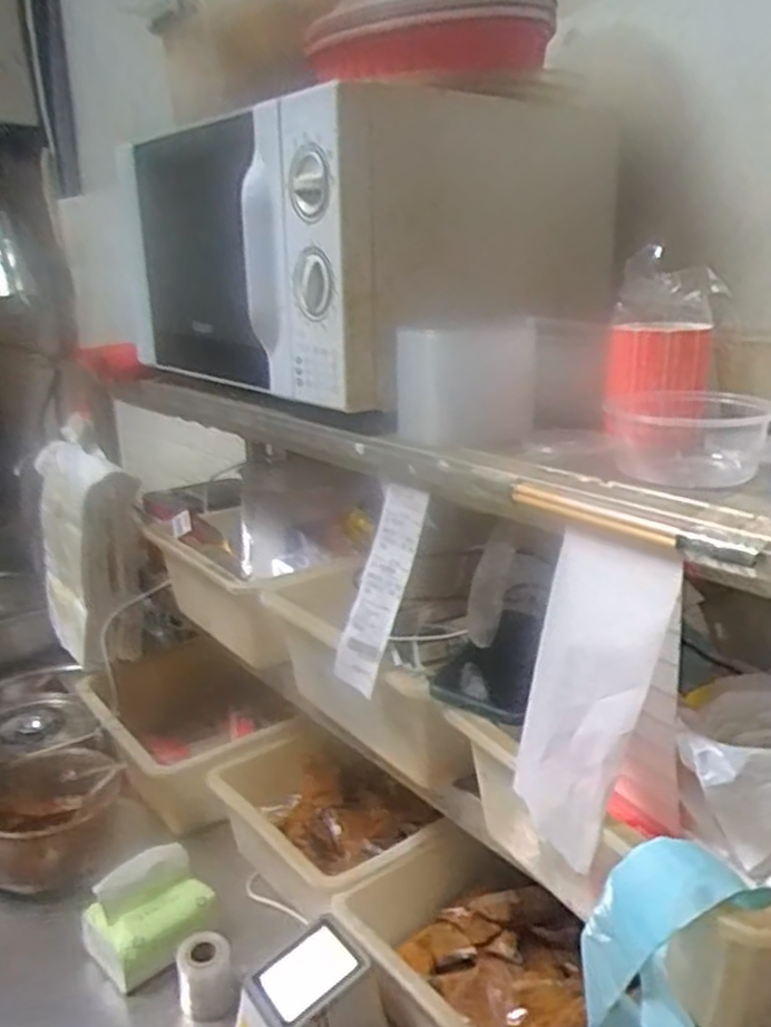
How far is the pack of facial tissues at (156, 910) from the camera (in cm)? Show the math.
Edges: (91, 958), (200, 880)
Real size ≈ 14.4 cm
Size in pixels = √((200 − 91)² + (958 − 880)²) = 134 px
Focal length ≈ 820 px
Depth = focal length × real size ÷ size in pixels = 820 × 14.4 ÷ 134 = 88.1 cm
